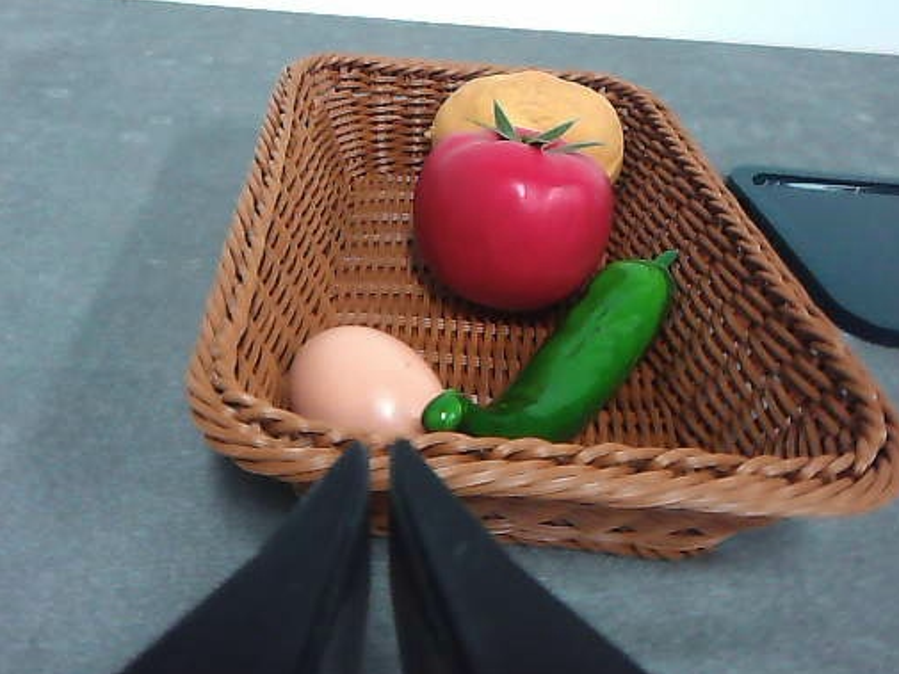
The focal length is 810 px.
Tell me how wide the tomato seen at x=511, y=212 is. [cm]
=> 7.8
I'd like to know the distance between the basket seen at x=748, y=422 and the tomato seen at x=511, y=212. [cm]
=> 10.8
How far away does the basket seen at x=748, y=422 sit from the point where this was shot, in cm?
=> 26.4
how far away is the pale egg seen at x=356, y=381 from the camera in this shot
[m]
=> 0.244
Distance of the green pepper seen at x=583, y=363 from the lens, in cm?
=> 27.4
